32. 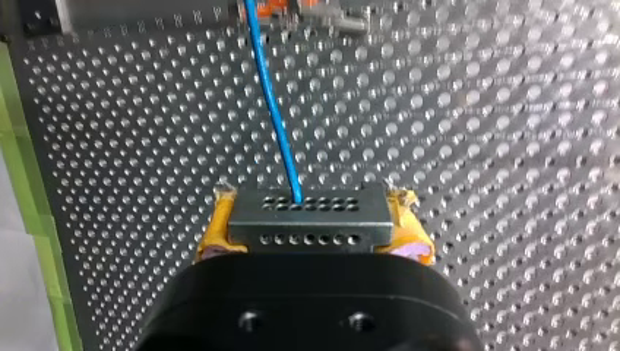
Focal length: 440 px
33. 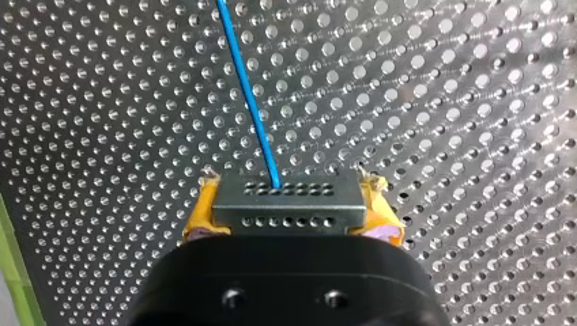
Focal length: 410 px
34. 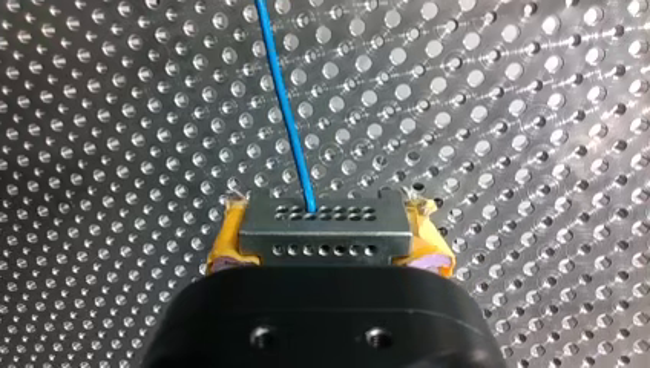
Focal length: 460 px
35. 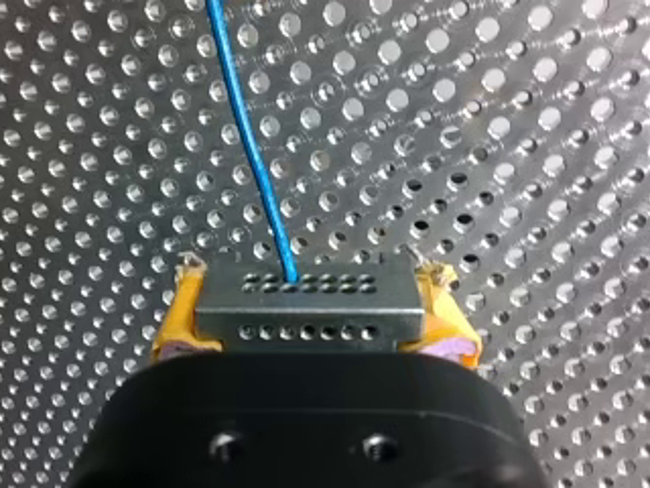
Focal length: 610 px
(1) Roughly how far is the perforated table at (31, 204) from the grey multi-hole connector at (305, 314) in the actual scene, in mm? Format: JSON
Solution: {"estimate_mm": 271}
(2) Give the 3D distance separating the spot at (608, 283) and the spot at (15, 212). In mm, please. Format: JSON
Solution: {"estimate_mm": 309}
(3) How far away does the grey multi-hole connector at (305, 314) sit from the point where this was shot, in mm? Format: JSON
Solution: {"estimate_mm": 111}
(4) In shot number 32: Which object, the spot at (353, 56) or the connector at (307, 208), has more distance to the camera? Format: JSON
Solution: {"estimate": "spot at (353, 56)"}
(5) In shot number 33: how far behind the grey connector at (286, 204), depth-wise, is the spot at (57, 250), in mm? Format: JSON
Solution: {"estimate_mm": 330}
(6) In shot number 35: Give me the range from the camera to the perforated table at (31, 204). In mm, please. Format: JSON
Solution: {"estimate_mm": 329}
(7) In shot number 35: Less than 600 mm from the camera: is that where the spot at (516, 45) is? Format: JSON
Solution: {"estimate": true}
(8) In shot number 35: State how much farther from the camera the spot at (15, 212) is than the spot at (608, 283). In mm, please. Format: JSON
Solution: {"estimate_mm": 60}
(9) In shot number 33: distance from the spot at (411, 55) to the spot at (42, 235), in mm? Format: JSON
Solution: {"estimate_mm": 412}
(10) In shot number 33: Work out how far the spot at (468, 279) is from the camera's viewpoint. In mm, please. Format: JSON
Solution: {"estimate_mm": 324}
